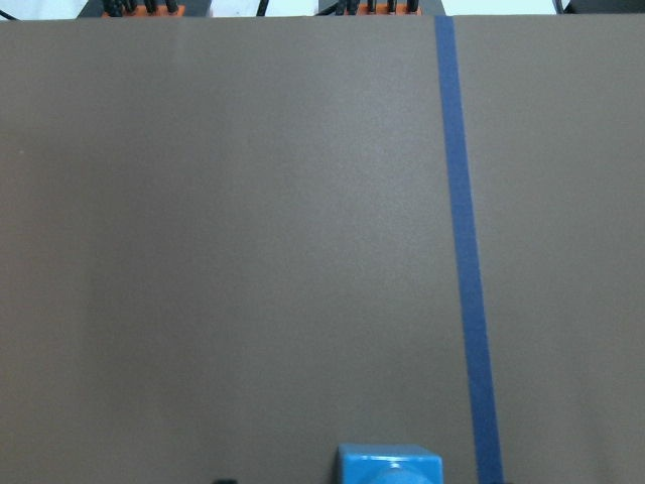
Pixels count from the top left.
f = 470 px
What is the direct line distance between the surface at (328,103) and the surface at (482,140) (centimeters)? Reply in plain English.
Measured in 3D, the distance from the surface at (328,103) to the surface at (482,140) is 7.8 cm.
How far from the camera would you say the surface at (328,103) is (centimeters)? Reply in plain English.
Looking through the camera, the surface at (328,103) is about 23.1 cm away.
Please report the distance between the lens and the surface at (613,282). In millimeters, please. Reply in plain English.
In this image, the depth of the surface at (613,282) is roughly 206 mm.
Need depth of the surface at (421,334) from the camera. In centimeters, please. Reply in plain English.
The surface at (421,334) sits 19.7 cm from the camera.
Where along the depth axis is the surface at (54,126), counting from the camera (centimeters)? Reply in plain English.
The depth of the surface at (54,126) is 22.4 cm.
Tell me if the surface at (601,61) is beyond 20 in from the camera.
no
